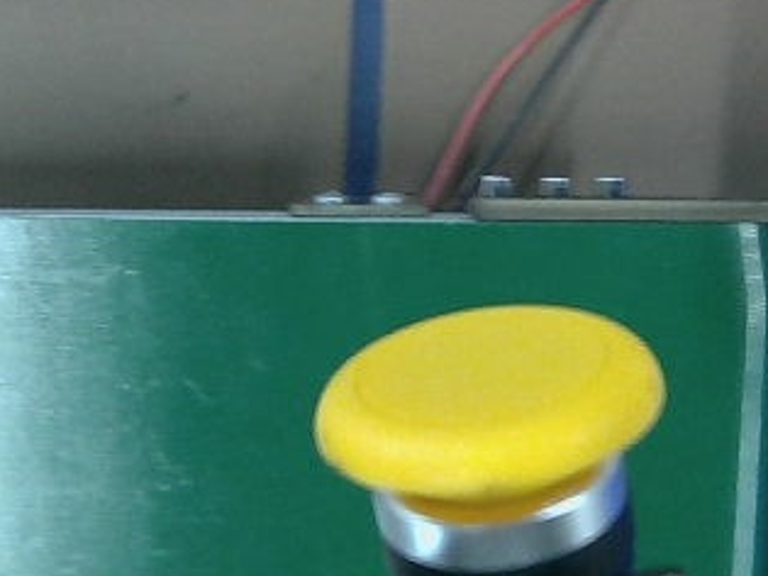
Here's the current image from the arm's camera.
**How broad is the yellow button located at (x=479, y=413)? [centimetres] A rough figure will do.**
I'd say 4 cm.

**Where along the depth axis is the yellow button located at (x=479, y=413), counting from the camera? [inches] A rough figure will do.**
5 in.

